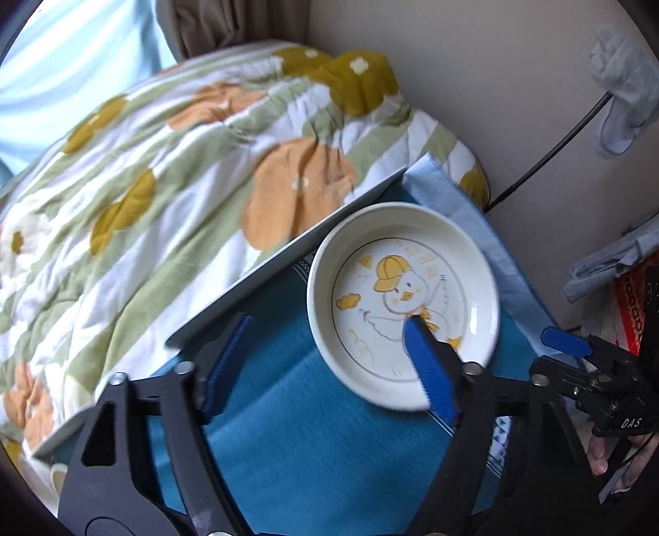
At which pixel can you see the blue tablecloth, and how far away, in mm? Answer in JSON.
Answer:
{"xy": [313, 433], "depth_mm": 153}

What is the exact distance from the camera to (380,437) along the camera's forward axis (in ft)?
0.517

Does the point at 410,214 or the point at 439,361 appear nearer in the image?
the point at 439,361

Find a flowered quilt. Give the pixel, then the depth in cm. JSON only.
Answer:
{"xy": [165, 173], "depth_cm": 37.4}

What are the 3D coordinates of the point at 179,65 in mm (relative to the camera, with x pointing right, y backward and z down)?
(-542, -605, -670)

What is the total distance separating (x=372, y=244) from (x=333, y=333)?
83 millimetres

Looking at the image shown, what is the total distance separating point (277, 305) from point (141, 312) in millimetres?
279

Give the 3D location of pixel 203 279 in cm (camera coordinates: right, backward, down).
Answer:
(-19.9, -36.1, 4.4)

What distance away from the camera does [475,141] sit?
2.235ft

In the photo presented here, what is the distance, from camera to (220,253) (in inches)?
15.20

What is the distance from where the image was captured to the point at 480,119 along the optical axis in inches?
24.33

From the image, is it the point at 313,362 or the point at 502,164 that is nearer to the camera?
the point at 313,362

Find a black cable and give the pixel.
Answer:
(548, 157)

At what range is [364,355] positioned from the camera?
183 millimetres

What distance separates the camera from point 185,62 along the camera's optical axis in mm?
616

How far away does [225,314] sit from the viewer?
0.187m

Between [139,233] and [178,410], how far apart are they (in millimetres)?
389

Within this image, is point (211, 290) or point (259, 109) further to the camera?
point (259, 109)

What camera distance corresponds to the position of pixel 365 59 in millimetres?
523

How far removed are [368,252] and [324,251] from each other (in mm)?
45
